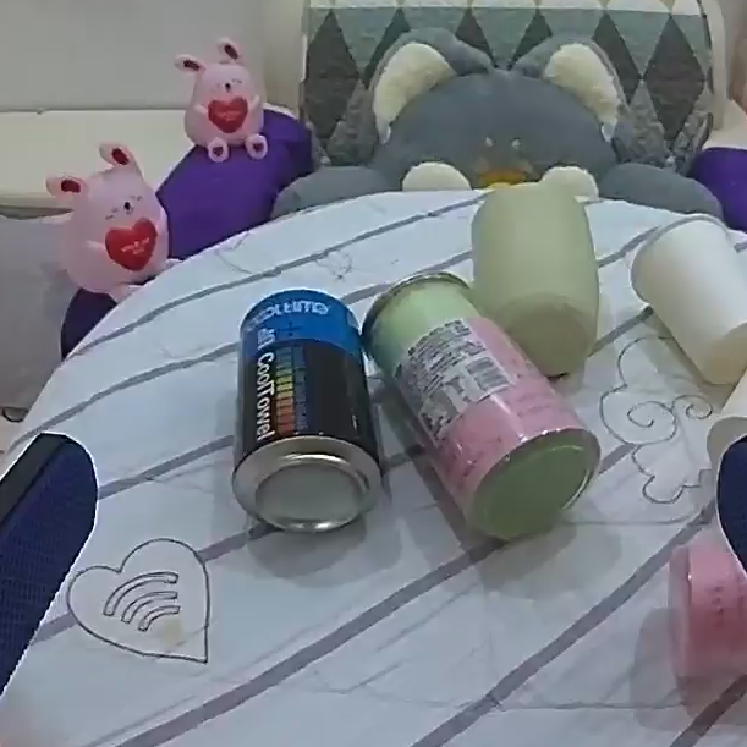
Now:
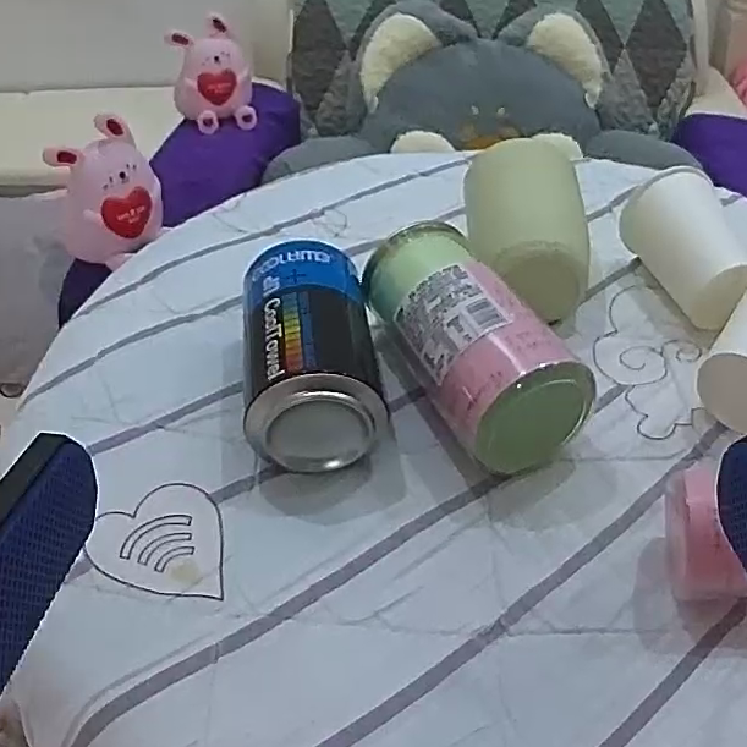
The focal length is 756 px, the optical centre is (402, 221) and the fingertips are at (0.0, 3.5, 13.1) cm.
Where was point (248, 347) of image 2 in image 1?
[241, 401]
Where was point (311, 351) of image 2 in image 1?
[303, 411]
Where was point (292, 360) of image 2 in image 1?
[284, 419]
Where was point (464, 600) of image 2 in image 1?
[455, 670]
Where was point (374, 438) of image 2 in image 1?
[368, 500]
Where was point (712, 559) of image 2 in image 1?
[714, 634]
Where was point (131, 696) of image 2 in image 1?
out of view
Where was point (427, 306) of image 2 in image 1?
[426, 363]
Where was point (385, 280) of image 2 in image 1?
[386, 331]
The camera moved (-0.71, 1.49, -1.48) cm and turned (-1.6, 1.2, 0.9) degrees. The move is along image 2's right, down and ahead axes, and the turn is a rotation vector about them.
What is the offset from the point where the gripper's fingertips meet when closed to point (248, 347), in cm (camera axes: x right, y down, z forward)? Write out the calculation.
In image 1: (241, 401)
Lens distortion: too large to triangulate
Estimated depth ≈ 34.9 cm
Right of the camera ≈ -7.3 cm
Down from the camera ≈ 6.0 cm
Offset = (right, down, depth) - fingertips = (-7.3, 6.0, 34.9) - (0.0, 3.5, 13.1) = (-7.3, 2.5, 21.8) cm
Is that point where the fingertips would close? no
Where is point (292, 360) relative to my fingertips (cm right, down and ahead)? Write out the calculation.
In image 1: (284, 419)
Lens distortion: too large to triangulate
Estimated depth ≈ 32.4 cm
Right of the camera ≈ -4.8 cm
Down from the camera ≈ 6.1 cm
Offset = (right, down, depth) - fingertips = (-4.8, 6.1, 32.4) - (0.0, 3.5, 13.1) = (-4.8, 2.6, 19.3) cm
Is that point where the fingertips would close? no
